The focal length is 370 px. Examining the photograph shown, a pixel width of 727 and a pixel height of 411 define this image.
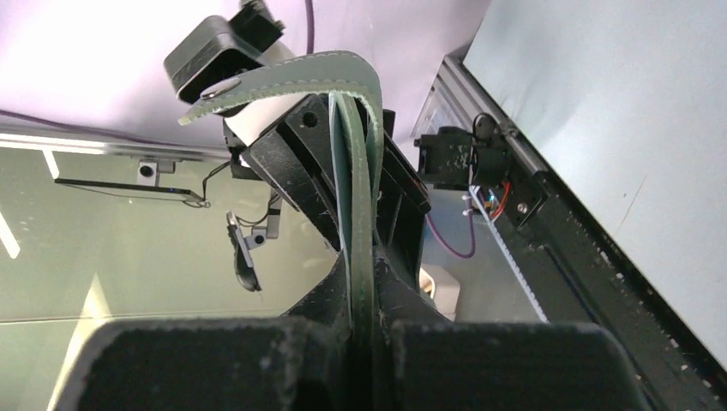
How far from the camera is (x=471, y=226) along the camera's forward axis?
63.9 cm

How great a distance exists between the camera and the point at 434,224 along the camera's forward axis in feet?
2.535

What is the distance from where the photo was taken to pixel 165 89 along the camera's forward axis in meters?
0.697

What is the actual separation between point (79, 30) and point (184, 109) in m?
0.198

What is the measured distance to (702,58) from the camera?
336mm

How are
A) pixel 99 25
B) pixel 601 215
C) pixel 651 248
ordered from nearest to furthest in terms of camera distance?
pixel 651 248
pixel 601 215
pixel 99 25

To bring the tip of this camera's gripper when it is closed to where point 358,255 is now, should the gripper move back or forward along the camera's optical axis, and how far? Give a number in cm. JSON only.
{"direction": "back", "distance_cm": 5.4}

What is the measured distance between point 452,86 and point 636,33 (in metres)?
0.365

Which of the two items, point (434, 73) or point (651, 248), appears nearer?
point (651, 248)

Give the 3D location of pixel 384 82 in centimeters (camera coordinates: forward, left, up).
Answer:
(78.5, -3.9, 26.5)

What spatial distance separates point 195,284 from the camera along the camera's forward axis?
4.679 ft

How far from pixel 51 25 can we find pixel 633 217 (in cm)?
85.7

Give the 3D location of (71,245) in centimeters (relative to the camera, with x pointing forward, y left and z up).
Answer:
(112.4, 90.9, -11.8)

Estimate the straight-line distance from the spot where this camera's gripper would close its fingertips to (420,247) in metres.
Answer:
0.073

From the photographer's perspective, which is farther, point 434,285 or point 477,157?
point 434,285

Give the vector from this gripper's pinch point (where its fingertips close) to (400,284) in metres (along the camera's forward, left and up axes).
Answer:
(-0.050, -0.010, -0.004)

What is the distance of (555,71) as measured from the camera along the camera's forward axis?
0.495 m

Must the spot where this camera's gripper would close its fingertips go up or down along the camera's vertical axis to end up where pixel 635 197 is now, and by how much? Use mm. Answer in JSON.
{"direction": "up", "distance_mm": 27}

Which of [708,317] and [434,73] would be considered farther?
[434,73]

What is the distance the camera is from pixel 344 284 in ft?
0.320

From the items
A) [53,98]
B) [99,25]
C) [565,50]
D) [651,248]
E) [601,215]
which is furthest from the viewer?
[53,98]

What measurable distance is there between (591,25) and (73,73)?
0.813m

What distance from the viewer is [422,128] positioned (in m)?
0.846

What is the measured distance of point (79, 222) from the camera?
3.504 ft

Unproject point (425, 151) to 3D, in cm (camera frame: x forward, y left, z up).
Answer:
(51.6, -8.3, 7.8)

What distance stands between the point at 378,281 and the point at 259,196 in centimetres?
87.9

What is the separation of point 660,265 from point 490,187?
10.10 inches
